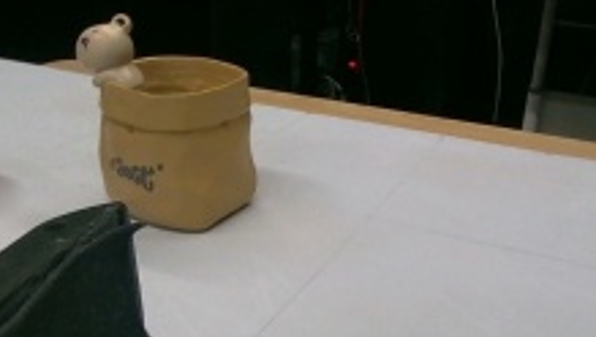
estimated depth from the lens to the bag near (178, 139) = 304 millimeters
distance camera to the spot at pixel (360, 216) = 339 millimeters
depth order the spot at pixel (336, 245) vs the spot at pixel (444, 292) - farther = the spot at pixel (336, 245)
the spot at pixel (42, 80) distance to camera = 605 millimeters
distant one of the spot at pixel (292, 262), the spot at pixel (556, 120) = the spot at pixel (556, 120)
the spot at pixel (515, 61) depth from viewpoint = 1688 millimeters
